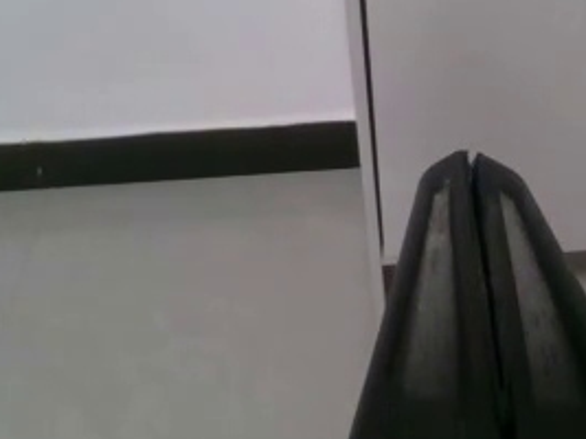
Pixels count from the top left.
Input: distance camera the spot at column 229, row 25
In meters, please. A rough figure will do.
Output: 0.64 meters
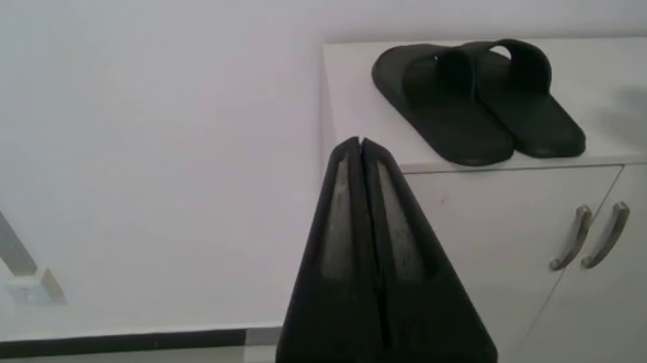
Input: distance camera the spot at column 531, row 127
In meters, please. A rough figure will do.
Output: 0.32 meters
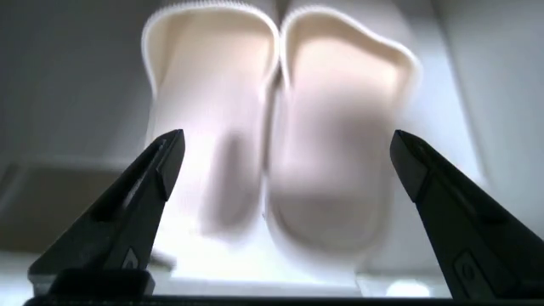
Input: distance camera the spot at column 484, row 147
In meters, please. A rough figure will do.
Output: 0.18 meters
